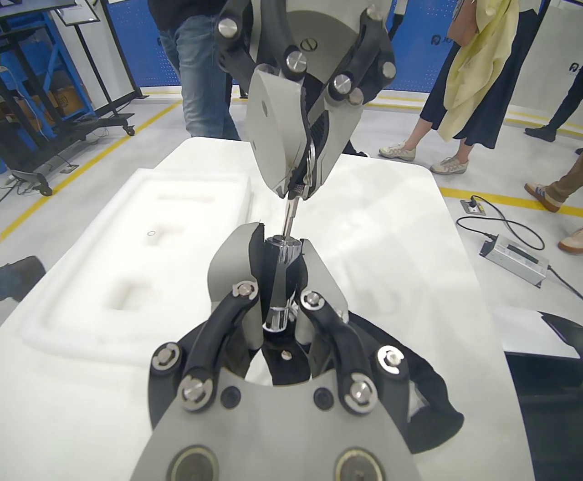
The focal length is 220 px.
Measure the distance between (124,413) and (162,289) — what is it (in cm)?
11.9

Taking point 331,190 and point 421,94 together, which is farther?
point 421,94

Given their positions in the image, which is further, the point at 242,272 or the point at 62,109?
the point at 62,109

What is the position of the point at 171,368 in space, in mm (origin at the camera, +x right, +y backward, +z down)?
(-34, -67, 39)

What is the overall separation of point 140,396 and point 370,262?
0.312 m

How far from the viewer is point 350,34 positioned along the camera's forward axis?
9.0cm

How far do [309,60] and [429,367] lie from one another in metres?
0.279

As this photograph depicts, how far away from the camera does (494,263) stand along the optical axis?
99.3 cm

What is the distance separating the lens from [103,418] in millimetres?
186

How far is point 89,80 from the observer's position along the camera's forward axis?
2.171m

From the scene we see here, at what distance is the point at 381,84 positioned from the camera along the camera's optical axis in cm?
10.1

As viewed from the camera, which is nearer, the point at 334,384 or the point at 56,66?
the point at 334,384

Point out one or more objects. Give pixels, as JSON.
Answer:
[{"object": "small silver key", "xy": [290, 215]}]

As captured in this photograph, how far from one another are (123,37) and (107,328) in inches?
148.80

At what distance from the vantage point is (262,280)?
107 mm

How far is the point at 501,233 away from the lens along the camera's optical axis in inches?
45.11

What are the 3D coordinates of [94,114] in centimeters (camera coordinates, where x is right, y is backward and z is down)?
(-197.4, -218.4, -139.0)

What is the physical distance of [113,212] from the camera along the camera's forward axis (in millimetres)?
312
